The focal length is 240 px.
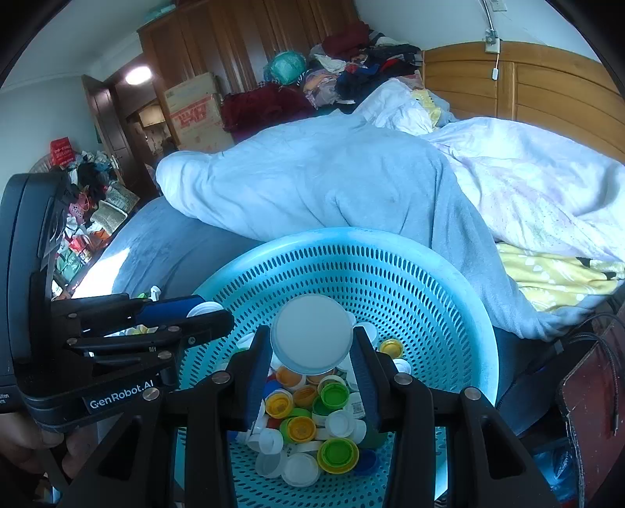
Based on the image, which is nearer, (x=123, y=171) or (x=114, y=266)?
(x=114, y=266)

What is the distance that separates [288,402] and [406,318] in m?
0.181

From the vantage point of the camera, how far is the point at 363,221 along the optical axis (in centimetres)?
38.2

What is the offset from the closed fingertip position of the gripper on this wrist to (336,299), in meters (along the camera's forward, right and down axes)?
(0.224, 0.042, 0.006)

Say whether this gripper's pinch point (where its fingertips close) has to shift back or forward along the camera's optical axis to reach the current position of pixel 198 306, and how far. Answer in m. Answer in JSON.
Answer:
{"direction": "forward", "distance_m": 0.043}

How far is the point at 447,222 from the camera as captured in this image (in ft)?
1.027

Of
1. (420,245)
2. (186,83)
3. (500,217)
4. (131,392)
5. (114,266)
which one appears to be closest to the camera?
(131,392)

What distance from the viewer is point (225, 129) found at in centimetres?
141.2

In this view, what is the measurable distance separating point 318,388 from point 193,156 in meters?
1.204

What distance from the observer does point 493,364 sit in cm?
13.8

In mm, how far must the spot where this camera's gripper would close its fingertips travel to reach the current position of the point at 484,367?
146

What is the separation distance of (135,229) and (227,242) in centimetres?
72.6

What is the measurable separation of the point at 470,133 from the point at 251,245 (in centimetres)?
67.6

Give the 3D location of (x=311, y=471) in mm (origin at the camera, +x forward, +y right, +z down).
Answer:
(176, 4, 197)

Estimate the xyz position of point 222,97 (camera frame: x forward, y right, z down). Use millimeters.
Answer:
(1472, -676, -1380)

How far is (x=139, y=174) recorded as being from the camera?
2.101 m

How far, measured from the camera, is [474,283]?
0.246 meters

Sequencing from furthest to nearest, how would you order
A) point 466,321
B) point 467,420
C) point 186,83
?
1. point 186,83
2. point 466,321
3. point 467,420

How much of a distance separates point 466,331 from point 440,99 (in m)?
1.210

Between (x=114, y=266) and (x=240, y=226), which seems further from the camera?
(x=114, y=266)

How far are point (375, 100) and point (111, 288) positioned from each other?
146.5 cm

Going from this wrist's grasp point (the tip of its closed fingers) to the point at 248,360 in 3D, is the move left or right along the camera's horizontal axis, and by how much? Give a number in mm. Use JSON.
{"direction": "left", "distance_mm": 25}

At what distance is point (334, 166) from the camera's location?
0.548 metres

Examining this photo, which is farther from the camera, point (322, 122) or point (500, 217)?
point (322, 122)

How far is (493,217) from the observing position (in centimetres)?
29.9

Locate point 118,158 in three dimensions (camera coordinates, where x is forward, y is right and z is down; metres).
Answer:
(1.653, -1.899, -1.129)

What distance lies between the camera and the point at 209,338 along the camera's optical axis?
14.6cm
